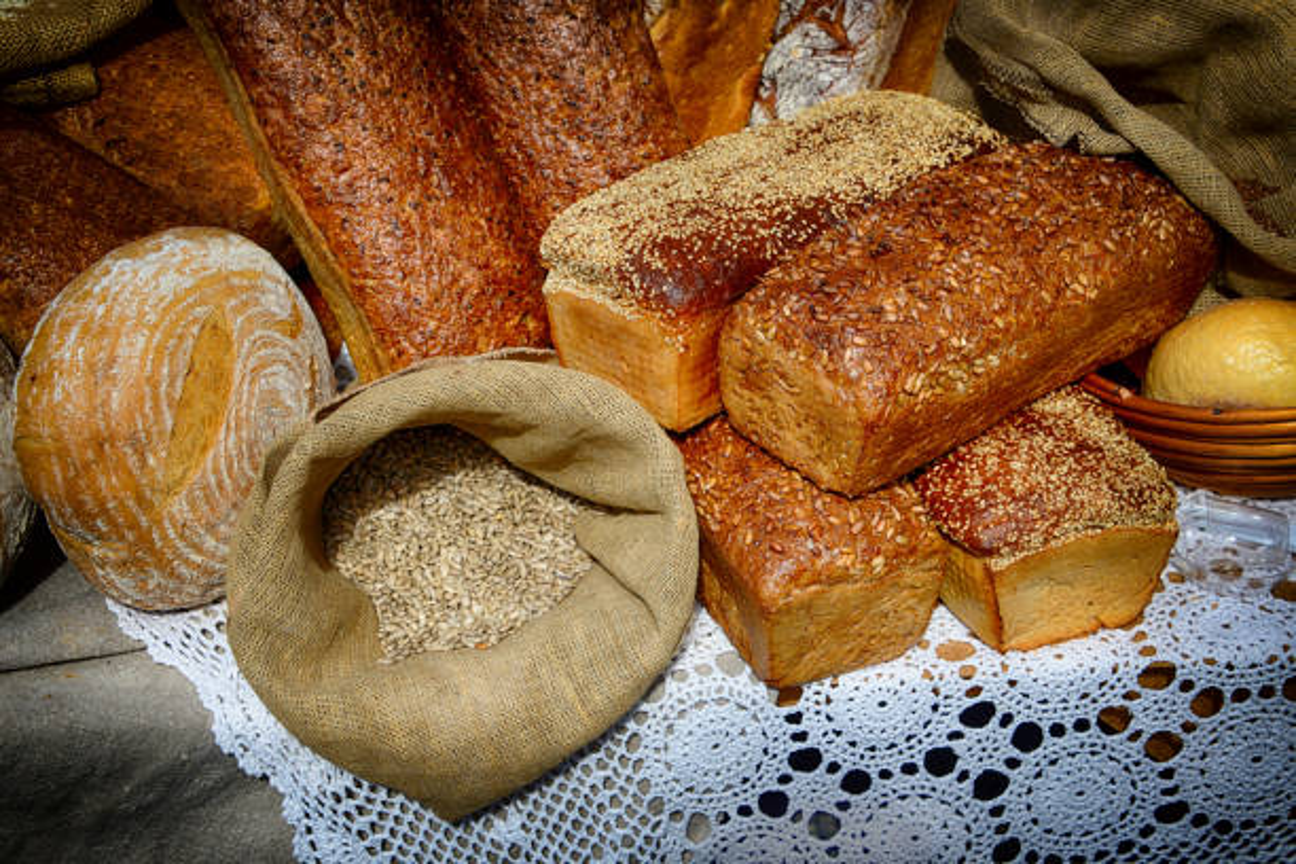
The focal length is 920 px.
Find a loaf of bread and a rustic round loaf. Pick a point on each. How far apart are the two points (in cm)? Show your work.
Loaf of bread: pixel (958, 310), depth ≈ 43.3 cm
Rustic round loaf: pixel (164, 407), depth ≈ 46.3 cm
Gap in the image plane ≈ 39.1 cm
Depth gap = 46.3 − 43.3 = 3.0 cm
Distance = √(gap in the image plane² + depth gap²) = √(39.1² + 3.0²) = 39.2 cm
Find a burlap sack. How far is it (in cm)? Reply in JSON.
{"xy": [471, 689], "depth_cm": 41.8}
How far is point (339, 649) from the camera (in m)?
0.44
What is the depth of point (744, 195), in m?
0.49
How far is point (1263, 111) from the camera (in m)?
0.50
